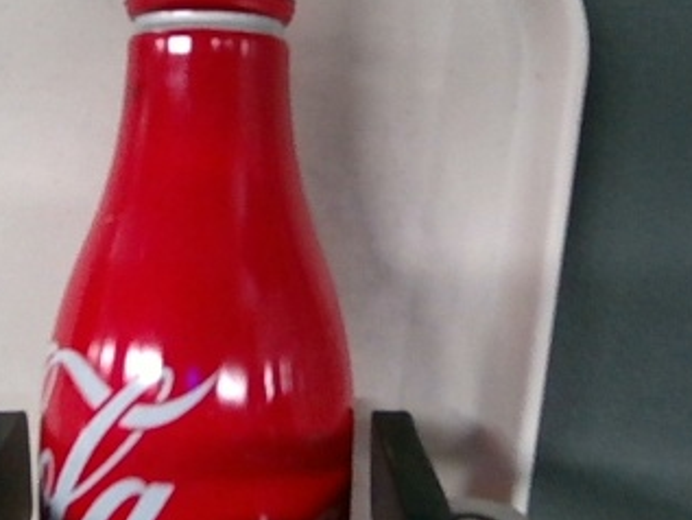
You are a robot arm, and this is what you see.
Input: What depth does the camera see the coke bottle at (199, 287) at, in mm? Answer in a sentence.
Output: The coke bottle at (199, 287) lies at roughly 127 mm from the camera.
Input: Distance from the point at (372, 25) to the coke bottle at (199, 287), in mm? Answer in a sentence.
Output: Measured point to point, the coke bottle at (199, 287) and the point at (372, 25) are 74 mm apart.
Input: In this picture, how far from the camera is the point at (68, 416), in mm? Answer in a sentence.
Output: The point at (68, 416) appears at a camera distance of 128 mm.
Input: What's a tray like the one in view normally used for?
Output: It's used for holding or carrying items together.
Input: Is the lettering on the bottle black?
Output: No, the lettering is white.
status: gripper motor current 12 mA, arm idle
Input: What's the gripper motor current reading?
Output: 12 mA
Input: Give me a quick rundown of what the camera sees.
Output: A shiny red bottle with white script lettering lies in a pale tray with a rounded corner. Dark gripper fingers are visible at the bottom on either side of it. A dark grey-green surface shows on the right, outside the tray.
